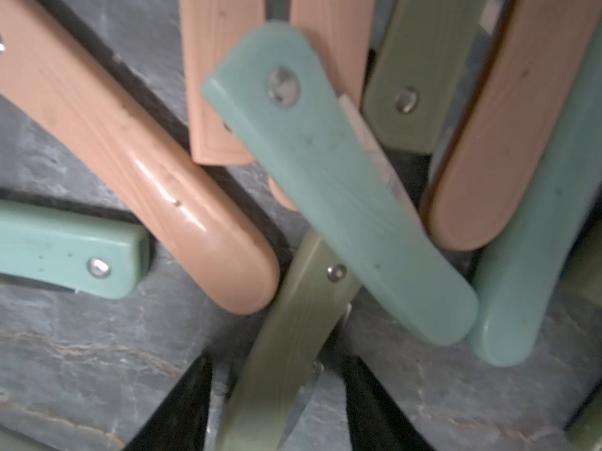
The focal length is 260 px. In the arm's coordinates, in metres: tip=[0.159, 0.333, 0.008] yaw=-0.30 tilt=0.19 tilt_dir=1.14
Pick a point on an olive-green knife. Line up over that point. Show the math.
Olive-green knife: at (286, 348)
Spot straight below the gripper: (283, 367)
Offset right in the image ~ 0.000 m
Offset up in the image ~ 0.017 m
Image right, in the arm's axes = (cos(yaw), sin(yaw)) = (cos(-0.30), sin(-0.30)) = (0.955, -0.296)
Image up, in the arm's axes = (-sin(yaw), cos(yaw)) = (0.296, 0.955)
Move = offset right * image right + offset up * image up = 0.000 * (0.955, -0.296) + 0.017 * (0.296, 0.955) = (0.005, 0.016) m
Goal = tip + move = (0.159, 0.333) + (0.005, 0.016) = (0.164, 0.349) m
Length of the move = sqrt(0.005**2 + 0.016**2) = 0.017 m
Lined up to begin with (within 0.02 m)? 0.017 < 0.02, so yes
